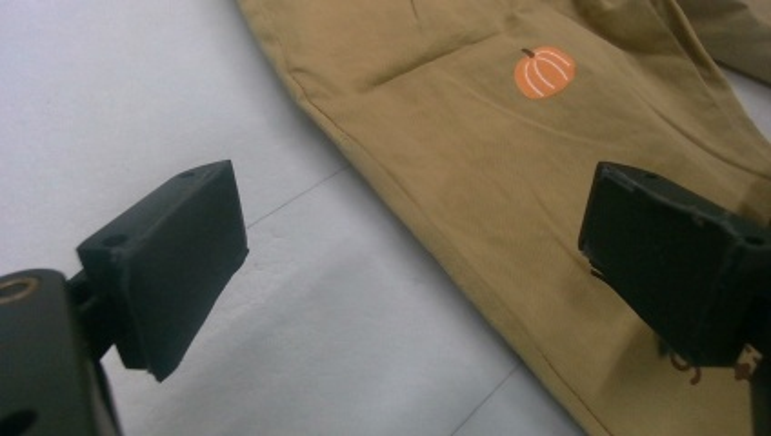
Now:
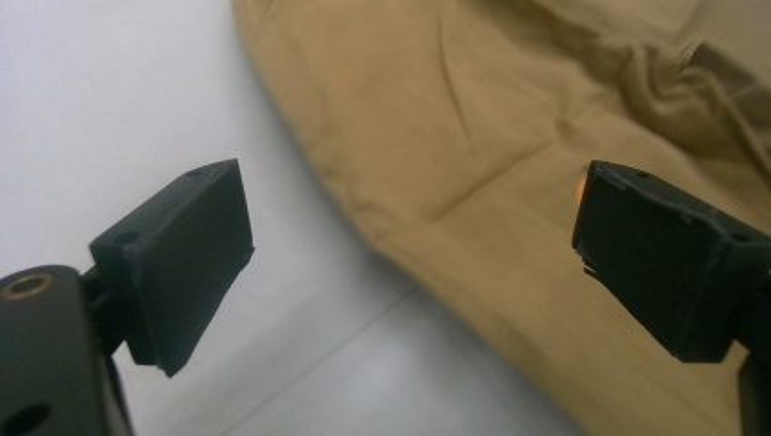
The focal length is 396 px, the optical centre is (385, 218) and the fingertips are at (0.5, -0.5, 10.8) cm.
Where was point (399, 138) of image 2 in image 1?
[348, 18]
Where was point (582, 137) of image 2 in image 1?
[526, 26]
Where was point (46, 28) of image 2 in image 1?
out of view
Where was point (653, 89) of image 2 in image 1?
out of view
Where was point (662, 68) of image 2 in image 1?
out of view
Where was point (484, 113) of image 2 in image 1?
[433, 4]
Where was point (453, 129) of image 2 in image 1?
[403, 10]
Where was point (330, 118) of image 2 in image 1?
out of view
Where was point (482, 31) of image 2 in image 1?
out of view
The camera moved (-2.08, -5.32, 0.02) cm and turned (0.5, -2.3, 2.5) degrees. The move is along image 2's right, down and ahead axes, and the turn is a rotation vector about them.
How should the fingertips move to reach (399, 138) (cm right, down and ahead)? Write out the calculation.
In image 1: (348, 18)
Lens distortion: small
Corrected for the turn = (348, 18) rotated by (-0.5, 2.3, -2.5) degrees = (356, 24)
Shift in y = 24 − 138 = -114 px
Pixels from centre = 24 − 218 = -194 px
Depth = (focal length × move down − pixels from centre × move ahead) / shift = (396 × (-5.32) − (-194) × 0.02) / (-114) = (-2106.72 − (-3.88)) / (-114) = -2102.84 / (-114) = 18.4 cm
Right of the camera = (x − centre x) × depth / focal length = (399 − 385) × 18.4 / 396 = 0.7 cm
Down from the camera = (y − centre y) × depth / focal length = (138 − 218) × 18.4 / 396 = -3.7 cm
Offset = (right, down, depth) − fingertips = (0.7, -3.7, 18.4) − (0.5, -0.5, 10.8) = (0.2, -3.2, 7.6) cm
Between the fingers? no
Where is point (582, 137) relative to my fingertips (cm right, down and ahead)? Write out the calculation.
In image 1: (526, 26)
Lens distortion: small
Corrected for the turn = (526, 26) rotated by (-0.5, 2.3, -2.5) degrees = (535, 21)
Shift in y = 21 − 137 = -116 px
Pixels from centre = 21 − 218 = -197 px
Depth = (focal length × move down − pixels from centre × move ahead) / shift = (396 × (-5.32) − (-197) × 0.02) / (-116) = (-2106.72 − (-3.94)) / (-116) = -2102.78 / (-116) = 18.1 cm
Right of the camera = (x − centre x) × depth / focal length = (582 − 385) × 18.1 / 396 = 9.0 cm
Down from the camera = (y − centre y) × depth / focal length = (137 − 218) × 18.1 / 396 = -3.7 cm
Offset = (right, down, depth) − fingertips = (9.0, -3.7, 18.1) − (0.5, -0.5, 10.8) = (8.5, -3.2, 7.3) cm
Between the fingers? no
